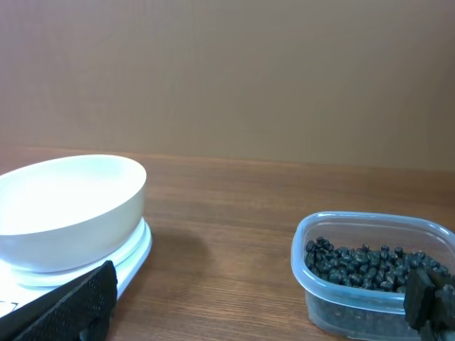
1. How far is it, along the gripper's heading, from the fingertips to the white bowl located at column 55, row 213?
Close to 0.243 m.
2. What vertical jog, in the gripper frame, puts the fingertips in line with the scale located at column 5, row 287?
It's 0.158 m down.
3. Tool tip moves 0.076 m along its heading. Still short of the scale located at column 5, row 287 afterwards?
Yes.
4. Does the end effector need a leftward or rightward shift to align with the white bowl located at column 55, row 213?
Left, as far as I can tell.
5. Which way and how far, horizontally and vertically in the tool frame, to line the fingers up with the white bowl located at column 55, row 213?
Go 0.259 m left and 0.132 m down.
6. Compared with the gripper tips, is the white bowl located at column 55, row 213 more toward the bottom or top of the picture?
The white bowl located at column 55, row 213 is nearer the top of the picture than the gripper tips.
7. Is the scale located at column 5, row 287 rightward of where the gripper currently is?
No.
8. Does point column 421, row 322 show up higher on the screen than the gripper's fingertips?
No.
